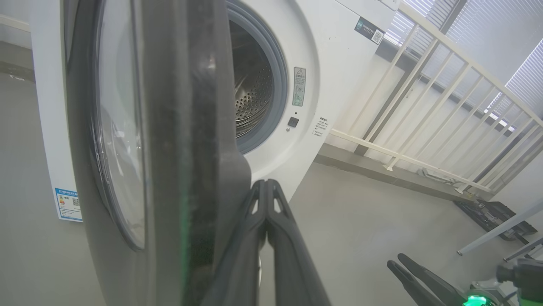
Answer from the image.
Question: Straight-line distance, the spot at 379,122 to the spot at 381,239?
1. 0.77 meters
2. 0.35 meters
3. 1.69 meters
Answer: 1

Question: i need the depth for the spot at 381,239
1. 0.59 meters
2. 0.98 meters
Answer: 2

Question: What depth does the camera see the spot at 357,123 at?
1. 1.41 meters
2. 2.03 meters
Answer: 1

